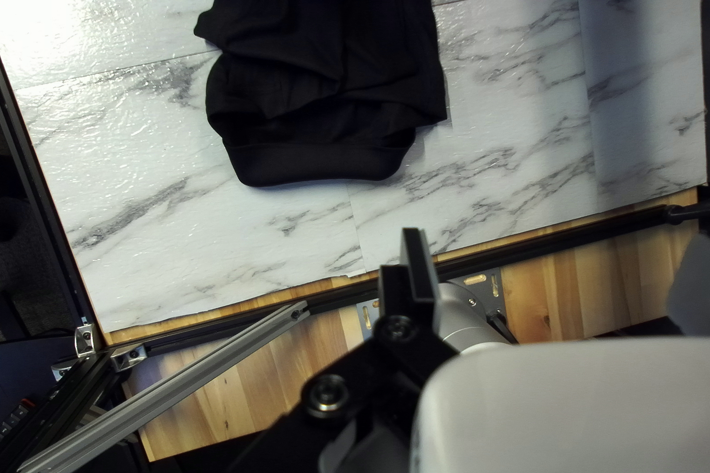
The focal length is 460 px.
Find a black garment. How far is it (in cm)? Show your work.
Position in the image: (325, 79)
Edges: (206, 95), (443, 81)
Apparent span = √((443 - 206)² + (95 - 81)²) = 237 px
True span ≈ 25.1 cm
Depth = focal length · true span / apparent span = 460 · 25.1 / 237 = 48.7 cm
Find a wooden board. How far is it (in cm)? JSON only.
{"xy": [583, 291], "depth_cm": 61.1}
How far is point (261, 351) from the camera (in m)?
0.56
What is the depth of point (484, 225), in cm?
56.7
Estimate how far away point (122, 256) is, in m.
0.51
